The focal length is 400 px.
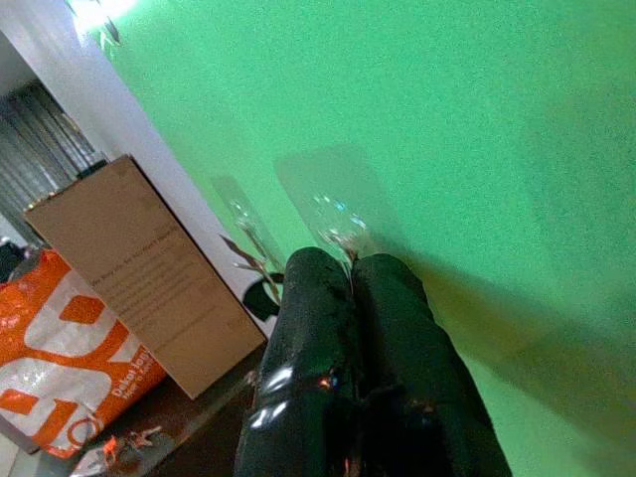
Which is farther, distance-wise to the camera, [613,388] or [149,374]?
[149,374]

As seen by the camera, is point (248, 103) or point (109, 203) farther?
point (109, 203)

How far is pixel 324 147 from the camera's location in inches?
3.73

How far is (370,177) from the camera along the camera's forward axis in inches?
3.43

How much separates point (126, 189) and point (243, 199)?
0.49 meters

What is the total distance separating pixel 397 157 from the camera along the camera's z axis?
0.08 m

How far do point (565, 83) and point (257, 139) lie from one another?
3.62 inches

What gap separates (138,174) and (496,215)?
63.2cm

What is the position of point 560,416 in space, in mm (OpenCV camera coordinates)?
(52, 38, 84)

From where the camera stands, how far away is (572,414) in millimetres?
81

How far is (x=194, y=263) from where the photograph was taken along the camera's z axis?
0.65 m

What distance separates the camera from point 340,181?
9.8 cm

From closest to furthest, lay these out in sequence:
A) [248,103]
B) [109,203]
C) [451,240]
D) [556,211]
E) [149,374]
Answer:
[556,211] → [451,240] → [248,103] → [109,203] → [149,374]

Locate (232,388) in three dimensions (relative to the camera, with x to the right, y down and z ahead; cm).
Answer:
(-13.7, 24.9, 65.6)

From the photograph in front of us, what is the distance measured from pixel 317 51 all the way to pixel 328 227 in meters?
0.06

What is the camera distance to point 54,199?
1.906 ft

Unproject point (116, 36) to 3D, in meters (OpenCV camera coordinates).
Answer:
(-0.095, -0.094, 0.190)

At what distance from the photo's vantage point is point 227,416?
0.64 meters

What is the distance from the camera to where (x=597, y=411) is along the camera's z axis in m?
0.07

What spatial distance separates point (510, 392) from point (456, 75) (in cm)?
7.5

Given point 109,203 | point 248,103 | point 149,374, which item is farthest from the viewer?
point 149,374

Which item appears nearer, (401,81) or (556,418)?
(401,81)

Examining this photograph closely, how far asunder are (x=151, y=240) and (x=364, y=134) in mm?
612
